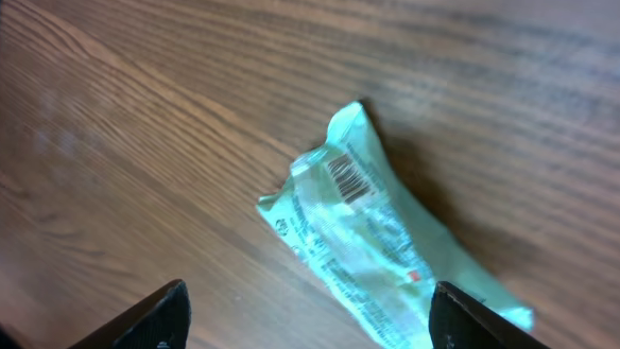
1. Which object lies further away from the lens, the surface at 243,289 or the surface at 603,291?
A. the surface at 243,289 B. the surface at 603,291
A
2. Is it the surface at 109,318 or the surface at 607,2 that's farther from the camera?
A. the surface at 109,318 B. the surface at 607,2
A
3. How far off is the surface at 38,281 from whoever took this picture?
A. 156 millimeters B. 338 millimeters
B
